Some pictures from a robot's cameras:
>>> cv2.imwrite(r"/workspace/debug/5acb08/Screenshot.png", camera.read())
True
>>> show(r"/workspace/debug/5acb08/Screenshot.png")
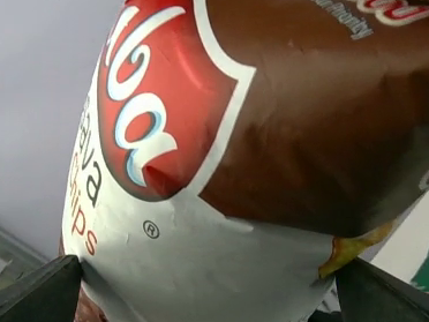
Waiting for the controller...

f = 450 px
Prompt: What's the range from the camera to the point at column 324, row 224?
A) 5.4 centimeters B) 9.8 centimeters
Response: B) 9.8 centimeters

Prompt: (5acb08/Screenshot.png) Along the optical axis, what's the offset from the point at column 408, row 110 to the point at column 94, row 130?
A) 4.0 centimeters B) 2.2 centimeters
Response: A) 4.0 centimeters

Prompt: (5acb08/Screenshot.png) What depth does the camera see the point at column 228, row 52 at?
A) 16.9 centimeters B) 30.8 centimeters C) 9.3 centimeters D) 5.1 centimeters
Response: C) 9.3 centimeters

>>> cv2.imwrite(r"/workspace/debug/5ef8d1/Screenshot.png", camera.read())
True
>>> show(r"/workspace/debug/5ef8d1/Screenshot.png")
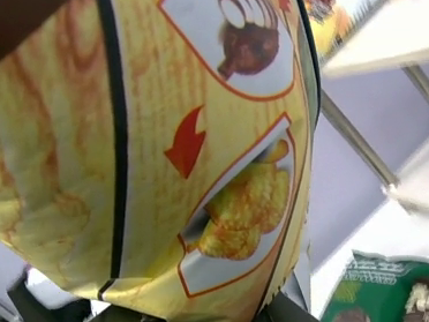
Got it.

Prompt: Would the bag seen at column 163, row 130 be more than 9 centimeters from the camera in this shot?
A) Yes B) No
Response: B) No

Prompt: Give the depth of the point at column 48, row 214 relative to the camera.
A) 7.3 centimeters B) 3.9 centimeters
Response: A) 7.3 centimeters

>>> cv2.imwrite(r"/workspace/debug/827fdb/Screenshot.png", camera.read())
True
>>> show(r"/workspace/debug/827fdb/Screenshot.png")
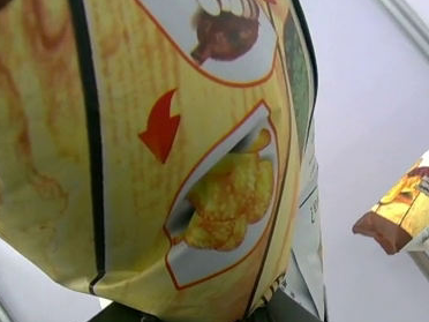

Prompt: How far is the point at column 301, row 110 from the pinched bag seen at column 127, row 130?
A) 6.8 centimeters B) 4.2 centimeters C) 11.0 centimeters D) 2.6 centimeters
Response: B) 4.2 centimeters

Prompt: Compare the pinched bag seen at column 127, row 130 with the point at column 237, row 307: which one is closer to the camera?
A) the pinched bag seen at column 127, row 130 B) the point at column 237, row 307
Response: A) the pinched bag seen at column 127, row 130

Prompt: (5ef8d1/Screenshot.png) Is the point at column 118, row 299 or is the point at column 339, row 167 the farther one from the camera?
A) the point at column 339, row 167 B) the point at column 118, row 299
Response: A) the point at column 339, row 167

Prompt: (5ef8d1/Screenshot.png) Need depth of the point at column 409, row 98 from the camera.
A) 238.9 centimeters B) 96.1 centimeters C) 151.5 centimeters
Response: B) 96.1 centimeters

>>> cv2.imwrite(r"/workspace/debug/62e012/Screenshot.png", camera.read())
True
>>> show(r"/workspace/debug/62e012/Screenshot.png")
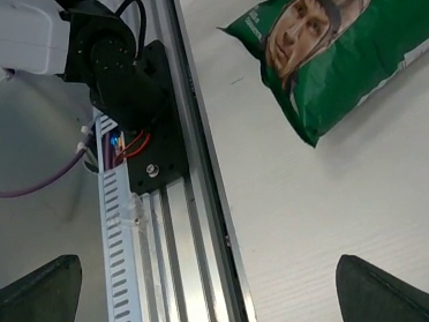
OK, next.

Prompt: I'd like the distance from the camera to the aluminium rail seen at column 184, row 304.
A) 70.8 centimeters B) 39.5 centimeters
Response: B) 39.5 centimeters

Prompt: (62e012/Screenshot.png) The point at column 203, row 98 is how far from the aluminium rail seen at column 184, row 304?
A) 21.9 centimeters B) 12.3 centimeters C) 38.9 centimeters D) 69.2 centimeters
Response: A) 21.9 centimeters

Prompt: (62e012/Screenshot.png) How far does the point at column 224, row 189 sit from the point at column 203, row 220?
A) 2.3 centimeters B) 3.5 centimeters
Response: B) 3.5 centimeters

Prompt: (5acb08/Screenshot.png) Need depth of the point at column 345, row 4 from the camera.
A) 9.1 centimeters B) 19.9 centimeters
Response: A) 9.1 centimeters

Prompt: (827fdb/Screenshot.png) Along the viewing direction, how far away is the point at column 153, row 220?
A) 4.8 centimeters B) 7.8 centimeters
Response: B) 7.8 centimeters

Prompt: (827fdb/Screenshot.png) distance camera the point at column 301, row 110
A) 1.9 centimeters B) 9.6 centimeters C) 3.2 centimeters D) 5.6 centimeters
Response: B) 9.6 centimeters

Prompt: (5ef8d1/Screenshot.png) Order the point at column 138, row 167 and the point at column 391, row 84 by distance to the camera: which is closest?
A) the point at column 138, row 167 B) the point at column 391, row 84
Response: A) the point at column 138, row 167

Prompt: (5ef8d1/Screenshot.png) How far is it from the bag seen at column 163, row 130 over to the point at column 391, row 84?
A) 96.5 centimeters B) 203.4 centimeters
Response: A) 96.5 centimeters

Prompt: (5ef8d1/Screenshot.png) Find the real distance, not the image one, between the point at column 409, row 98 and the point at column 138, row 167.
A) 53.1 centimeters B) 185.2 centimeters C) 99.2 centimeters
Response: C) 99.2 centimeters

